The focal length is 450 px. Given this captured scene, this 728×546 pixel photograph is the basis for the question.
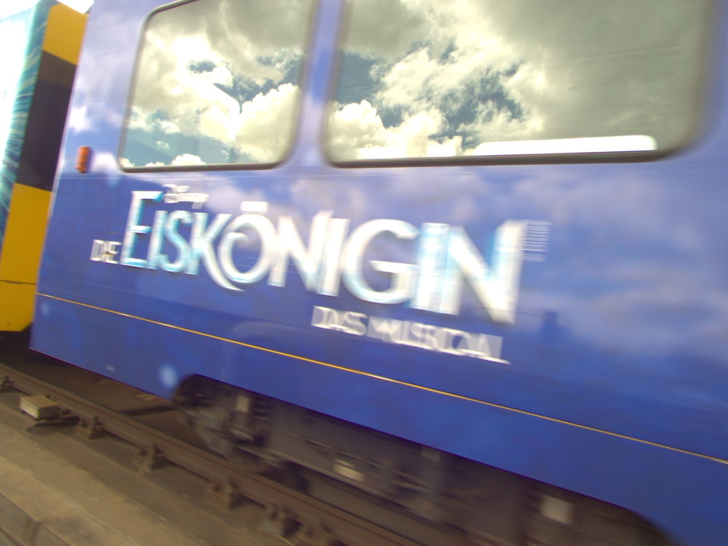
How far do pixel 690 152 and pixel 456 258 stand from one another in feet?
2.74

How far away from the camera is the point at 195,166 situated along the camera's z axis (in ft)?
8.46

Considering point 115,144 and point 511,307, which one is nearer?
point 511,307

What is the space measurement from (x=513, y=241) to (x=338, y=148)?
966 mm

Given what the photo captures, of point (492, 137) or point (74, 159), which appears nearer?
point (492, 137)

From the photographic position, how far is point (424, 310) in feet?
6.24

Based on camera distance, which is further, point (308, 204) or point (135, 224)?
point (135, 224)

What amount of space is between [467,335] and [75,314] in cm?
273

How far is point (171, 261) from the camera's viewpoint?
261 cm

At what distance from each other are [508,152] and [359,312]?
2.90 ft

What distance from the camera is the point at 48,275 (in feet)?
10.5

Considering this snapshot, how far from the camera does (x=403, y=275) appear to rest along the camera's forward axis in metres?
1.97

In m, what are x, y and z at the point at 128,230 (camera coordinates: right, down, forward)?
(-1.54, -0.27, 2.86)

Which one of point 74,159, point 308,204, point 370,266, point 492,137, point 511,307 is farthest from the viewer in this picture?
point 74,159

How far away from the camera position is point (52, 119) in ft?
11.4

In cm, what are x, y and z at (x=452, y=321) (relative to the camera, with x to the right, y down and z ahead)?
(35, 19, 181)

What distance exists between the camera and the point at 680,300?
1497 mm

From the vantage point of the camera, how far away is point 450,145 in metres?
1.91

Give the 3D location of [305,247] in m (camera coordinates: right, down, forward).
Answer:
(-0.29, -0.12, 2.23)

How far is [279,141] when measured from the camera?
7.81 feet

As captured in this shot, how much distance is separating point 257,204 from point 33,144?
330 cm

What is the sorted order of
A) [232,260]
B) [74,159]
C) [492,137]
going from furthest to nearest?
1. [74,159]
2. [232,260]
3. [492,137]

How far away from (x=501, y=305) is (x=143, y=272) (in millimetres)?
2130
